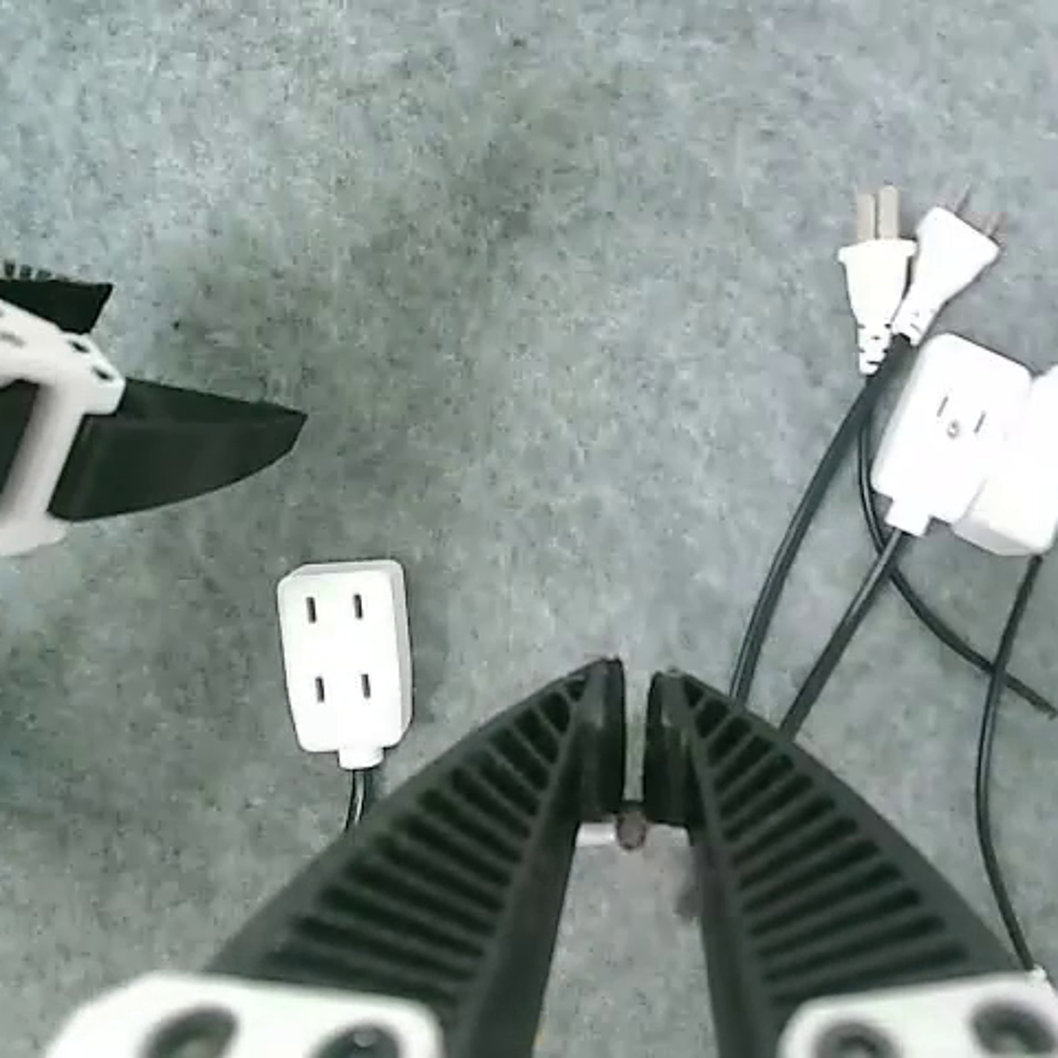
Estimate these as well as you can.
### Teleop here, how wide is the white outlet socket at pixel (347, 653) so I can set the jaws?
Looks like 3.3 centimeters.

